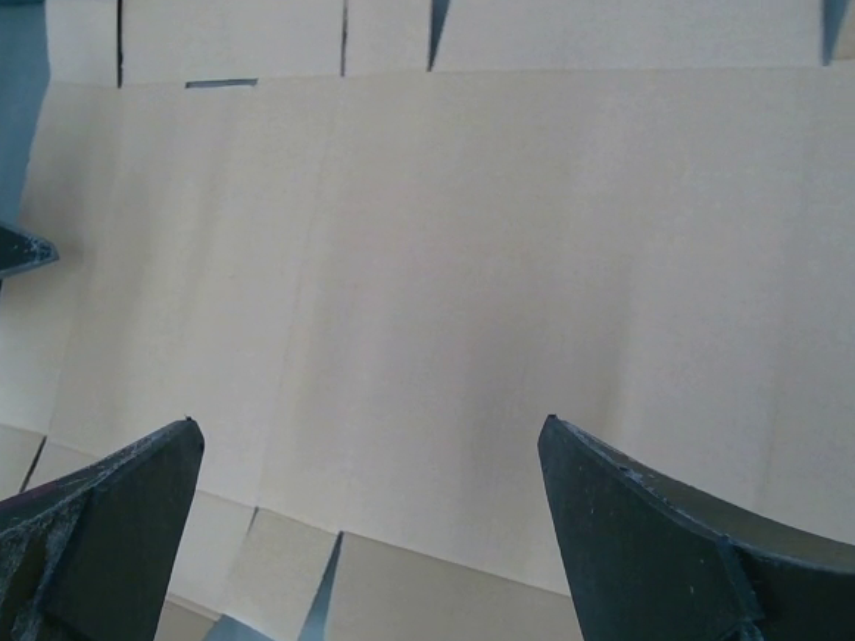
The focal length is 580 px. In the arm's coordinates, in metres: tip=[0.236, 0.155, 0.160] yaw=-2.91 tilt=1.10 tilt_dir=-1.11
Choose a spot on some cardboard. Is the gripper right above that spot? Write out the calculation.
Cardboard: at (520, 33)
Where the gripper would land: (491, 444)
Gap right in the picture ≈ 0.024 m
Gap up in the picture ≈ 0.213 m
Picture right, in the arm's axes = (cos(yaw), sin(yaw)) = (cos(-2.91), sin(-2.91)) = (-0.973, -0.230)
Picture up, in the arm's axes = (-sin(yaw), cos(yaw)) = (0.230, -0.973)
Move = gap right * picture right + gap up * picture up = 0.024 * (-0.973, -0.230) + 0.213 * (0.230, -0.973) = (0.026, -0.213) m
Target = tip + move = (0.236, 0.155) + (0.026, -0.213) = (0.262, -0.058) m
Length of the move = sqrt(0.026^2 + (-0.213)^2) = 0.215 m
Lined up (within 0.02 m)? 0.215 >= 0.02, so no
